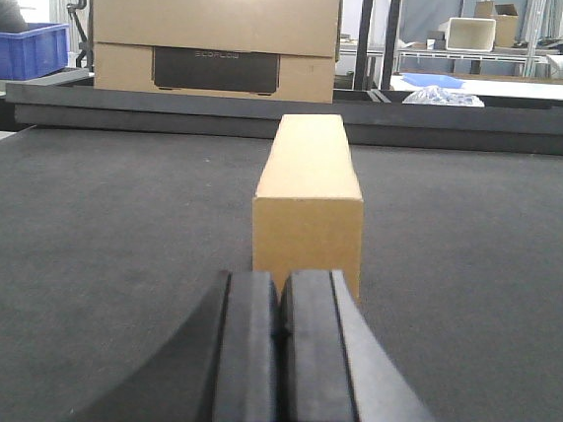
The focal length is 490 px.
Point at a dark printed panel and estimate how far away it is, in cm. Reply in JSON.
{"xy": [215, 71], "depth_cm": 92.6}
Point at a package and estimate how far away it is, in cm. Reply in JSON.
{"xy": [307, 214], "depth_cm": 23.5}
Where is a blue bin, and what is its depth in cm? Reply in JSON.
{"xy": [22, 46], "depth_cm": 147.4}
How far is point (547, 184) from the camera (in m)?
0.77
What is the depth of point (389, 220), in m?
0.60
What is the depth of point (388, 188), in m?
0.71
